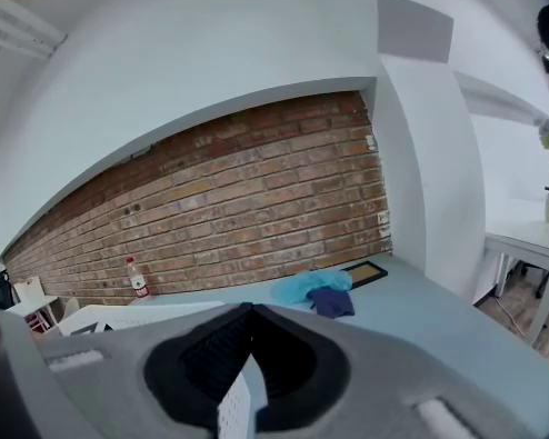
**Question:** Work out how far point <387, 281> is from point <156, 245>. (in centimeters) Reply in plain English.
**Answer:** roughly 91.6 cm

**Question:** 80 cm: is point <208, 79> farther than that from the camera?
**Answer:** Nope

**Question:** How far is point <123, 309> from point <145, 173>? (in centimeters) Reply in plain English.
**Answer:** Roughly 61.5 cm in a straight line.

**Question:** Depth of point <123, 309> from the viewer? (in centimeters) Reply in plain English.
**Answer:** Roughly 20.9 cm from the viewpoint.

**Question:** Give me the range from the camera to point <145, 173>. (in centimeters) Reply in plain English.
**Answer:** Roughly 59.5 cm from the viewpoint.

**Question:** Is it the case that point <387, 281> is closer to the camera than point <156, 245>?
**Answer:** Yep

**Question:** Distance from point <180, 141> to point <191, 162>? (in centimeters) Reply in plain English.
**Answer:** My estimate is 10.8 cm.

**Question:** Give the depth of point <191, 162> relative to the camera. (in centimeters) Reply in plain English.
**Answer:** That's 60.2 cm.

